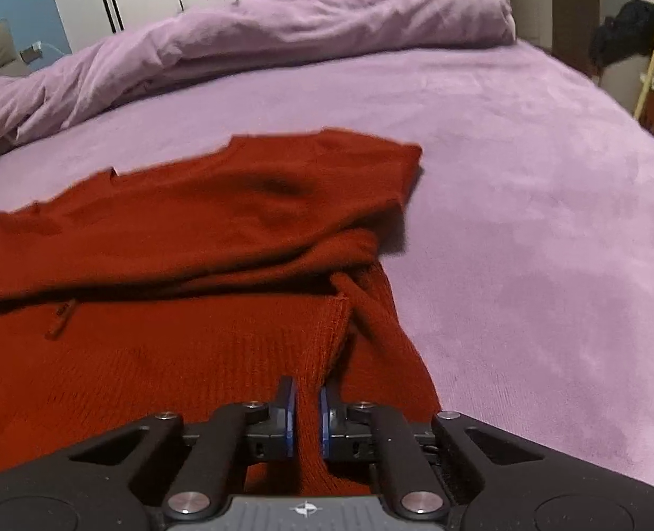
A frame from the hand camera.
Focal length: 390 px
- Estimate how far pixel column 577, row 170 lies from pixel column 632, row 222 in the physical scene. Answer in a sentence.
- Measured point to point, pixel column 632, row 222 and pixel column 577, row 170 are 0.074 m apart.
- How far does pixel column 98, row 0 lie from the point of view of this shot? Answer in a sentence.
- The camera is separated from pixel column 98, row 0 by 1.647 m.
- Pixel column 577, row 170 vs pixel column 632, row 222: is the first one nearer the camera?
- no
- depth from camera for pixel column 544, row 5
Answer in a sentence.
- The range from the camera to pixel column 544, row 5 is 2.431 m.
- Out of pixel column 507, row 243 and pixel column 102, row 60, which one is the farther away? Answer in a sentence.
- Given pixel column 507, row 243 and pixel column 102, row 60, the farther one from the lens is pixel column 102, row 60.
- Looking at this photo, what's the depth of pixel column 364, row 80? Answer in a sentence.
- Pixel column 364, row 80 lies at roughly 0.524 m from the camera.
